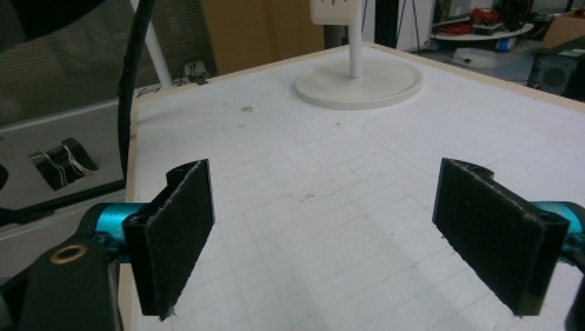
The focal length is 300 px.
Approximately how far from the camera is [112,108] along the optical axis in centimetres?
239.3

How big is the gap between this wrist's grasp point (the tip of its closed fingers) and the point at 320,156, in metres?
0.23

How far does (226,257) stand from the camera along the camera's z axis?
236 mm

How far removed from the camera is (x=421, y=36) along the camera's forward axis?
2214 mm

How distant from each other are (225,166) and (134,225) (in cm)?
28.6

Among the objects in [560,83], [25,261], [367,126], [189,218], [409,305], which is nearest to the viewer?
[189,218]

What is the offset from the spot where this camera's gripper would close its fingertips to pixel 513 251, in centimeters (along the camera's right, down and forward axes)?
(4.1, 1.1, -4.5)

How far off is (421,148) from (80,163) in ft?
5.70

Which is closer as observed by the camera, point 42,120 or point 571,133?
point 571,133

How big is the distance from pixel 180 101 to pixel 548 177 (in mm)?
525

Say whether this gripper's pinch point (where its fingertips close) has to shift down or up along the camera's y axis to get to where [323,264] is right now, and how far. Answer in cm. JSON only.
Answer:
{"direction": "down", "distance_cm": 6.3}

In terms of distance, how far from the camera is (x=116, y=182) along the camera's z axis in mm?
1471

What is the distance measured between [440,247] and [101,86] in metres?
2.82

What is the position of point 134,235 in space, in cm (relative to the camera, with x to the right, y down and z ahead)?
(-3.2, 1.4, 6.2)

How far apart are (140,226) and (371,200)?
0.754 feet

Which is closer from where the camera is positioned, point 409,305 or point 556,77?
point 409,305

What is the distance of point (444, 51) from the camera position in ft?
8.21

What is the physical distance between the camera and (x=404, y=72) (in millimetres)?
484

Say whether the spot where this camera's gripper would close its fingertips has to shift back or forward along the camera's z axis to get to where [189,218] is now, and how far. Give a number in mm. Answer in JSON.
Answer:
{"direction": "back", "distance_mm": 29}

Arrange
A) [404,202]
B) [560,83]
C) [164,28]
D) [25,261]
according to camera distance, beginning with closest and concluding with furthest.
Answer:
1. [404,202]
2. [25,261]
3. [560,83]
4. [164,28]

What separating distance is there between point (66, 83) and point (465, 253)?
290.8 cm

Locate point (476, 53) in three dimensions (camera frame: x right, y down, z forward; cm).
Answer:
(149.7, -91.4, 240.1)

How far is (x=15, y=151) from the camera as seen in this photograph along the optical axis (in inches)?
76.20

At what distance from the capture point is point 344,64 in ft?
1.84

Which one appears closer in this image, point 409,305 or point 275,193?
point 409,305

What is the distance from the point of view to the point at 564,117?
0.33 metres

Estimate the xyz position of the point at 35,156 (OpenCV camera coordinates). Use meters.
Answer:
(-1.275, -0.048, 1.476)
